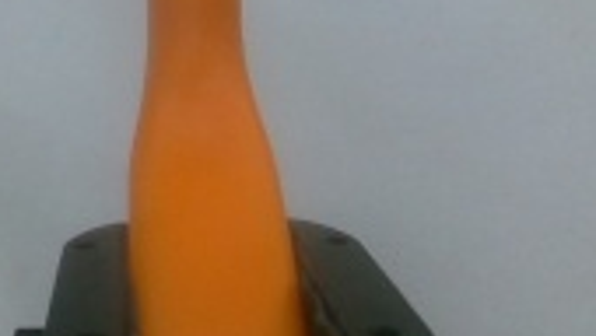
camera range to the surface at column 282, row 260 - 3.7 in
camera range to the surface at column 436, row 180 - 8.6 in
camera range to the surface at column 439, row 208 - 8.3 in
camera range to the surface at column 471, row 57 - 10.2 in
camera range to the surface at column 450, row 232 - 8.1 in
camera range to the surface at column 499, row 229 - 8.3 in
